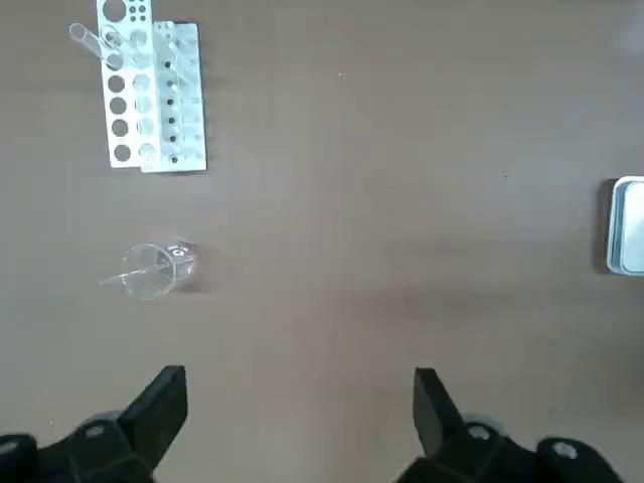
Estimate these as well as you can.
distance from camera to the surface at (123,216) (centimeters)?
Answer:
62.3 cm
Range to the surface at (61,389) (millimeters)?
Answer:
653 mm
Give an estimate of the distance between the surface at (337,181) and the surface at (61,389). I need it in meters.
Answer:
0.579 m
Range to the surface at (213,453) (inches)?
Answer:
26.0 in
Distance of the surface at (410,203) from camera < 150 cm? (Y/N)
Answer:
Y
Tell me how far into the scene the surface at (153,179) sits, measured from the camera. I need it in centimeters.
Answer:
61.6 cm
